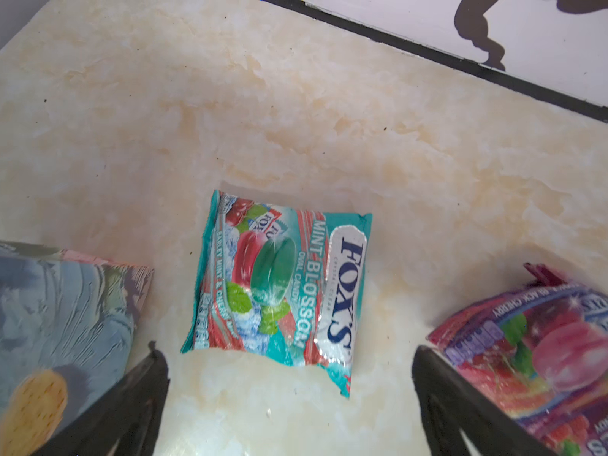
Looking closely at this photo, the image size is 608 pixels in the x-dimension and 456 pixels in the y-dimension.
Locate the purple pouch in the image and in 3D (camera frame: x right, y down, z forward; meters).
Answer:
(550, 355), at (0.163, 0.079, 0.185)

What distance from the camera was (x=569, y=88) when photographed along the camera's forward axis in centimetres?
29.8

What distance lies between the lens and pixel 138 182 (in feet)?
0.87

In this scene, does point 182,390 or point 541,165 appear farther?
point 541,165

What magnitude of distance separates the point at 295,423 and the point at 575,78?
430 mm

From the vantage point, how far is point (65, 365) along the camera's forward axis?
0.13 meters

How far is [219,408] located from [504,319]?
229 mm

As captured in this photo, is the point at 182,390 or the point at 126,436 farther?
the point at 182,390

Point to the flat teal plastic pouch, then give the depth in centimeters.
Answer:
(281,284), 19.2 centimeters

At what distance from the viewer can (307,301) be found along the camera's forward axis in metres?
0.19

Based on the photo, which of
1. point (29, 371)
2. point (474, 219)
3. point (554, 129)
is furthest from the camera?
point (554, 129)

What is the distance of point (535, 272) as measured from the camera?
21.8 cm

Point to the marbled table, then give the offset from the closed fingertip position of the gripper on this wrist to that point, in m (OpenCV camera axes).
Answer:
(290, 118), offset (-0.009, -0.161, 0.184)

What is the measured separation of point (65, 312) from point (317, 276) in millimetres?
154

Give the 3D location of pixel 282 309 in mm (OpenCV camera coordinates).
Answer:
(-17, 56, 190)

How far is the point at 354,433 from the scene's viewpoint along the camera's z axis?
20.8 centimetres

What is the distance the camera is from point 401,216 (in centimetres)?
25.0

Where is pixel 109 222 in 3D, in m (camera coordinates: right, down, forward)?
(-0.204, -0.005, 0.255)

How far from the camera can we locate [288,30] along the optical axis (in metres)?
0.31

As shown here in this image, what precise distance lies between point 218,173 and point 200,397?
7.64 inches
